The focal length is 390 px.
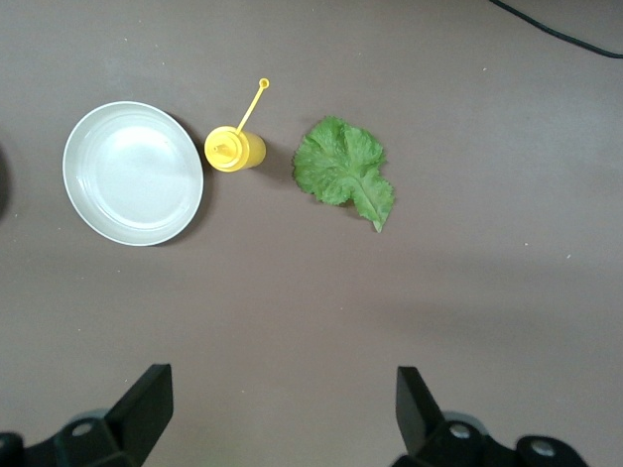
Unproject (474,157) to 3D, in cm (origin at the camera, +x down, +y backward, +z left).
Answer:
(-10.5, -52.8, -22.5)

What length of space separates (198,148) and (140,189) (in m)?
0.10

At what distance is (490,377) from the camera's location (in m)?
0.59

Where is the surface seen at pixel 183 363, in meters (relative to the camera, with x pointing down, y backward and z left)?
(0.208, -0.611, 0.205)

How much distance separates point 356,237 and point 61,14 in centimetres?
50.4

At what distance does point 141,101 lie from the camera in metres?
0.53

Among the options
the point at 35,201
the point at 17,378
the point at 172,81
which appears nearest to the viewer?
the point at 172,81

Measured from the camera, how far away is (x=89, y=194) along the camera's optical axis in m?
0.55

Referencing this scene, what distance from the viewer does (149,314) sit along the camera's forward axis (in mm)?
596

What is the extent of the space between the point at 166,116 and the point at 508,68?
45.7cm

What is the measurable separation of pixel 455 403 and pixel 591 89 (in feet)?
1.61

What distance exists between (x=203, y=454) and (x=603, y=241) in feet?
2.33

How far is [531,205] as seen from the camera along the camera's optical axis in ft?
1.76

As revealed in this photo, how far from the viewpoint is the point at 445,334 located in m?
0.58

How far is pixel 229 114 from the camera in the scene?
53.1 centimetres

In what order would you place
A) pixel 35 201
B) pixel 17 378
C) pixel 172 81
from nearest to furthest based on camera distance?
pixel 172 81 < pixel 35 201 < pixel 17 378

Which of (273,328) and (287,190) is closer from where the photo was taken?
(287,190)

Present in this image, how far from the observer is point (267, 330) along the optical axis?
23.31 inches

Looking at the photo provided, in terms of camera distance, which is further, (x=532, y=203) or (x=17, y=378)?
(x=17, y=378)

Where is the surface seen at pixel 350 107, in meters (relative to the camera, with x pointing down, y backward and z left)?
(-0.171, -0.523, -0.054)

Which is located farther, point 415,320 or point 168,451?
point 168,451

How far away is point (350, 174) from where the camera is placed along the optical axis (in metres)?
0.52

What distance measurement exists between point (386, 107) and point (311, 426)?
50.8 cm
